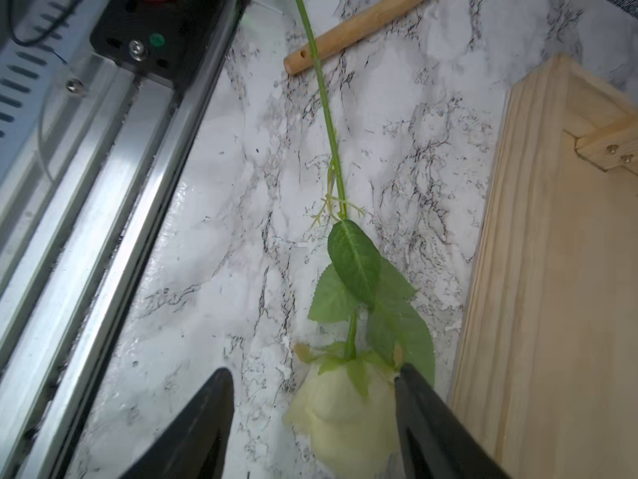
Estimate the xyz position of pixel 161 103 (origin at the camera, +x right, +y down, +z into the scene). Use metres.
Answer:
(-0.122, -0.097, 0.201)

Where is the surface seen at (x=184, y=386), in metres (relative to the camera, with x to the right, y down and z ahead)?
(-0.090, 0.091, 0.178)

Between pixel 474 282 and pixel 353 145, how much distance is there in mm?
157

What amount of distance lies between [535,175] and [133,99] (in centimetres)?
32.4

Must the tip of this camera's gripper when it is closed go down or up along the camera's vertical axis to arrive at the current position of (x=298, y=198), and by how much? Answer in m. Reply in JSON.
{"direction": "up", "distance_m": 0.080}

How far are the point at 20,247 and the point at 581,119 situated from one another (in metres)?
0.501

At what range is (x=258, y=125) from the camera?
0.220 metres

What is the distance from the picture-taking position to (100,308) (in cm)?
17.4

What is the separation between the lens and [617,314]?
284mm

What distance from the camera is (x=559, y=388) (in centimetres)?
25.3

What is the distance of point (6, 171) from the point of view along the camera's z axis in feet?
0.552

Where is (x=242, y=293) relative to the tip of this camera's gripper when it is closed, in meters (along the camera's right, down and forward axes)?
(-0.055, -0.012, 0.100)

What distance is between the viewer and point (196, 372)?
0.595 ft

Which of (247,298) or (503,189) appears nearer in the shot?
(247,298)

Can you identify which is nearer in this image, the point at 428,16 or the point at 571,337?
the point at 571,337

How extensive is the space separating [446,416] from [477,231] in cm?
22.8

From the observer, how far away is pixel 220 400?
0.280 ft

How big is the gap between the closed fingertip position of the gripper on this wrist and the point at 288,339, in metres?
0.108

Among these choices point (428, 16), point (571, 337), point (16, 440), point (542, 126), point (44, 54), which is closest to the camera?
point (16, 440)

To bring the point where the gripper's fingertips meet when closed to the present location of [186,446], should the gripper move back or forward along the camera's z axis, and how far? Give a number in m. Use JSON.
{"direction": "back", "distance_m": 0.032}

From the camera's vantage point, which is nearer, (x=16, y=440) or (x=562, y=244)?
(x=16, y=440)

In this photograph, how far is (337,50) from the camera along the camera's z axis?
242 mm

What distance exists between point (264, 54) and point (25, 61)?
170 millimetres

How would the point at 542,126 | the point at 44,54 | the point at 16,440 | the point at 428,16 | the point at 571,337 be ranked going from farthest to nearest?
the point at 428,16, the point at 571,337, the point at 542,126, the point at 44,54, the point at 16,440

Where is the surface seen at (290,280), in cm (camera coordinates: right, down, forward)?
(-2.2, 2.9, 20.7)

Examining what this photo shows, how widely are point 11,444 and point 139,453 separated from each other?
68mm

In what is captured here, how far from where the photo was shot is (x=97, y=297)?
175 millimetres
